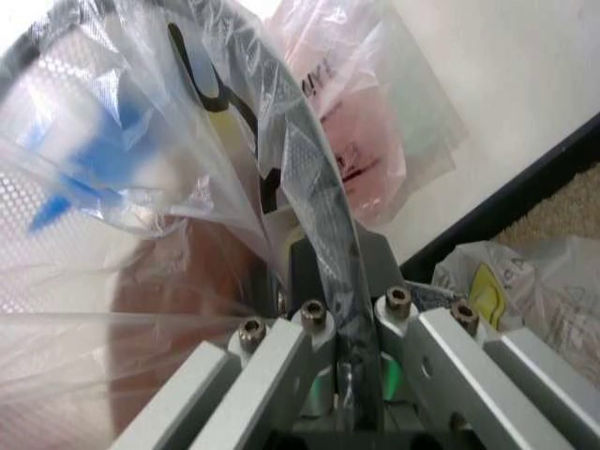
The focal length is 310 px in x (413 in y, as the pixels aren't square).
Which lies at the greater depth: the surface at x=389, y=311 or the surface at x=350, y=106? Tell me briefly.

The surface at x=350, y=106 is further.

depth of the surface at x=340, y=245
[inches] Tell me briefly.

I'd say 3.6 inches.

Compute the depth of the surface at x=237, y=73 in camera coordinates. [inches] Tell me briefly.

3.9 inches.

Which one is closer up, the surface at x=519, y=211 or the surface at x=207, y=26? Tell me briefly.

The surface at x=207, y=26 sits closer.

Depth of the surface at x=474, y=176 from the viewer? [inches] Tell me briefly.

Depth: 15.1 inches.

Determine the distance from the surface at x=207, y=26 to the surface at x=389, y=311. [inches] Tell me briefly.

The distance is about 3.4 inches.

